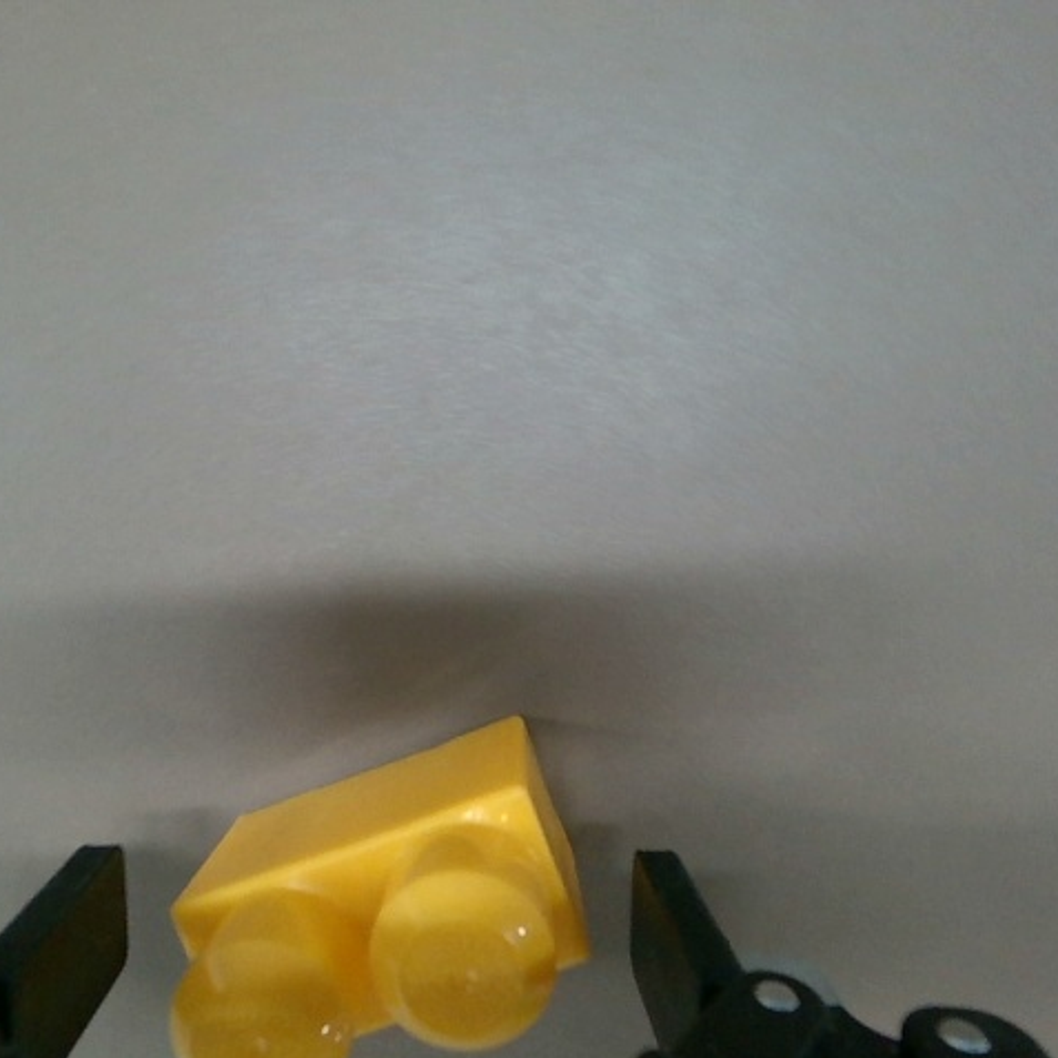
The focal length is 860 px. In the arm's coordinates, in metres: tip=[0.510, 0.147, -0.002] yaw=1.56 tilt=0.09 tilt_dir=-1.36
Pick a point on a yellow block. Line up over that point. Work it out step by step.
Yellow block: at (387, 919)
Going straight down, the gripper lands at: (383, 867)
Gap right in the image ~ 0.008 m
Gap up in the image ~ 0.014 m (measured parallel to the ground, though from here the point appears below the landing spot)
Image right, in the arm's axes = (cos(yaw), sin(yaw)) = (cos(1.56), sin(1.56)) = (0.011, 1.000)
Image up, in the arm's axes = (-sin(yaw), cos(yaw)) = (-1.000, 0.011)
Move = gap right * image right + gap up * image up = 0.008 * (0.011, 1.000) + 0.014 * (-1.000, 0.011) = (-0.014, 0.008) m
New position = tip + move = (0.510, 0.147) + (-0.014, 0.008) = (0.496, 0.155) m
Length of the move = sqrt((-0.014)**2 + 0.008**2) = 0.016 m
Lined up already (within 0.02 m)? 0.016 < 0.02, so yes
